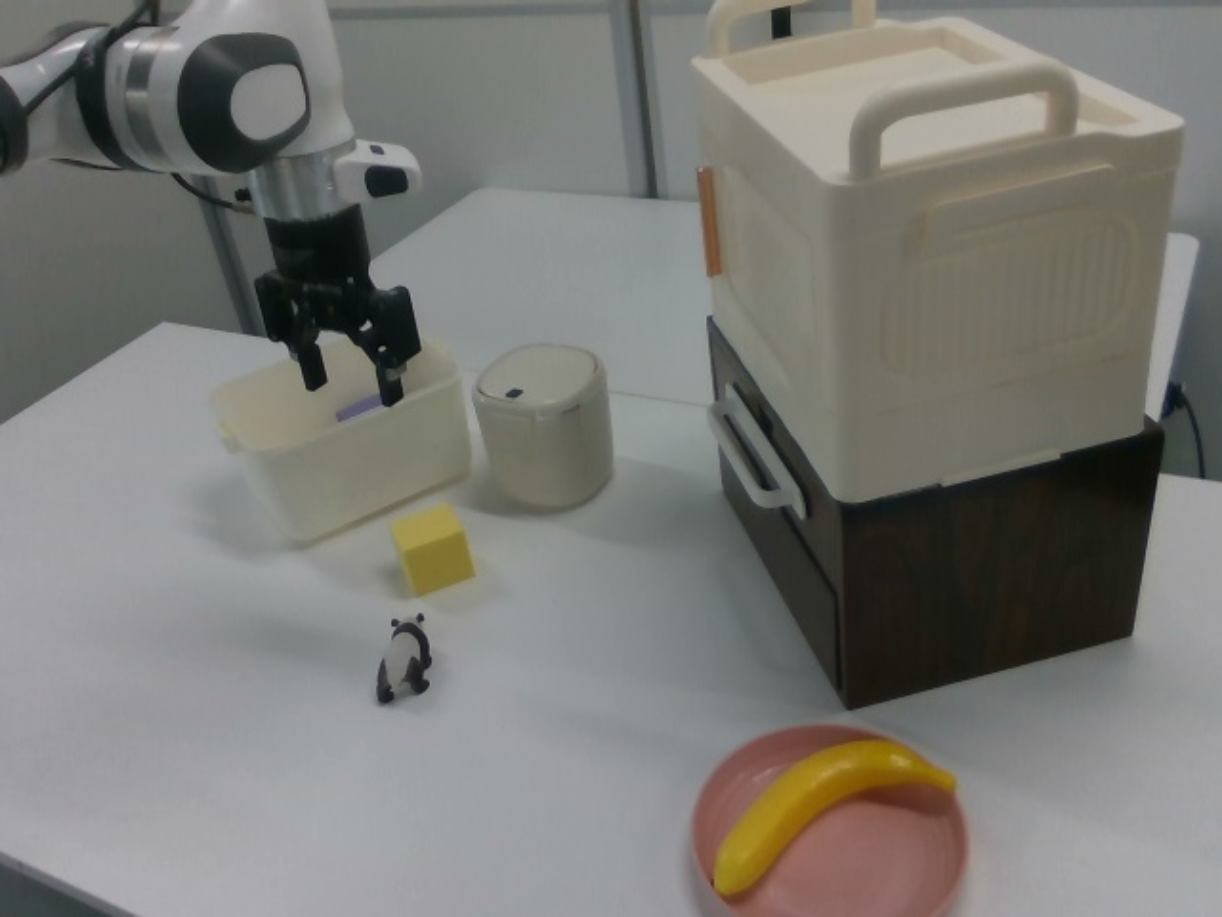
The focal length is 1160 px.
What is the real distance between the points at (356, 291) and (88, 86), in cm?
23.9
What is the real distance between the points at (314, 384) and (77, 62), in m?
0.326
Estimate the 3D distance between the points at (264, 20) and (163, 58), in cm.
7.9
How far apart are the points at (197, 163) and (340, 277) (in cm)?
16.3
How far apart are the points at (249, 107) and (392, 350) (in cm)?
23.0
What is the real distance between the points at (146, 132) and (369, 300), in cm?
21.9
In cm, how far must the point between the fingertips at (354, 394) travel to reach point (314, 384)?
4.0
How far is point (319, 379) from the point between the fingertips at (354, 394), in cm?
4.1
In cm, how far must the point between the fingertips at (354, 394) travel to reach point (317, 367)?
4.4
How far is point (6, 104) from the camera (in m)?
0.739
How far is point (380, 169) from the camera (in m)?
0.881
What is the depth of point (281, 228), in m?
0.893
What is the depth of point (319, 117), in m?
0.848
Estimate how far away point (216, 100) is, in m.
0.746
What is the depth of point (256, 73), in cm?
76.2
